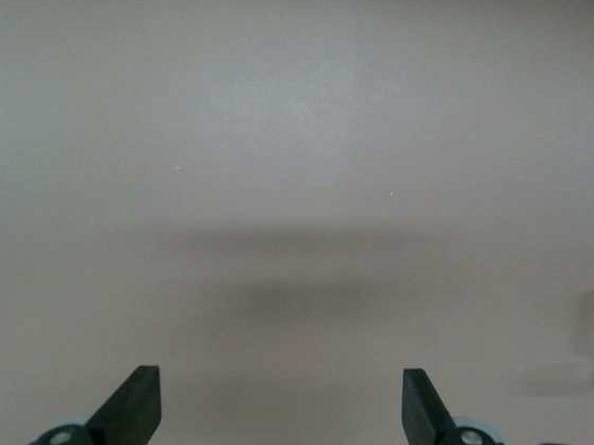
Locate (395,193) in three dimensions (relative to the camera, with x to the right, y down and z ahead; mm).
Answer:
(127, -38, 526)

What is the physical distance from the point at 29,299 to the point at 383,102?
525 millimetres

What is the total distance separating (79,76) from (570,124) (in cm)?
61.6

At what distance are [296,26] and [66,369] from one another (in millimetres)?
541

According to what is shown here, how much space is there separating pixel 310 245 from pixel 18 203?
1.230 ft

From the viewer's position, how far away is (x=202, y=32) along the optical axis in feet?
1.63

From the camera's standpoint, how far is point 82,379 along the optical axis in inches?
22.25

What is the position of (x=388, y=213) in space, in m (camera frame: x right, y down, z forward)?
(0.118, -0.012, 0.530)

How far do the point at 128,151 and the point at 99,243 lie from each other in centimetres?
12.5

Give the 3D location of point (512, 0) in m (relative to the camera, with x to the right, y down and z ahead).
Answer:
(0.263, -0.271, 0.490)

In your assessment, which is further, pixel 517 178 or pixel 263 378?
pixel 263 378

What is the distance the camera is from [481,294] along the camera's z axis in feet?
1.79

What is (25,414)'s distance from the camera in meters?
0.57

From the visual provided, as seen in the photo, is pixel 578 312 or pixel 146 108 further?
pixel 578 312

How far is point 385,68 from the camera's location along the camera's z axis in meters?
0.50

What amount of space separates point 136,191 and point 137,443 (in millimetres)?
436

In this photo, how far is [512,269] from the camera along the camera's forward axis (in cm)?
54.0

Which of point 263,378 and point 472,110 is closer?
point 472,110

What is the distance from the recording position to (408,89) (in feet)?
1.66

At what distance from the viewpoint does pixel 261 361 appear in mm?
560

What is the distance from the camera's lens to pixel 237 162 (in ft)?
1.71
